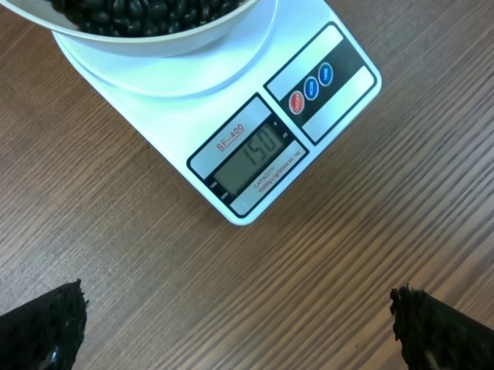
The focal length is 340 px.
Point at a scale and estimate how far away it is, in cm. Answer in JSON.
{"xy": [241, 106], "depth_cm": 22.1}
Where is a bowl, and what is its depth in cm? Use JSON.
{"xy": [166, 45], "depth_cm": 14.2}
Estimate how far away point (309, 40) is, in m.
0.226
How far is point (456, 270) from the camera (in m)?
0.273
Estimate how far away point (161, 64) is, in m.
0.202
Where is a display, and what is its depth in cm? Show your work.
Location: (259, 149)
Opposite edges: (223, 186), (276, 133)
Size in pixels = sqrt((276 - 223)**2 + (186 - 133)**2) = 75 px
True size ~ 5.1 cm
Distance = focal length * true size / size in pixels = 340 * 5.1 / 75 = 23.1 cm
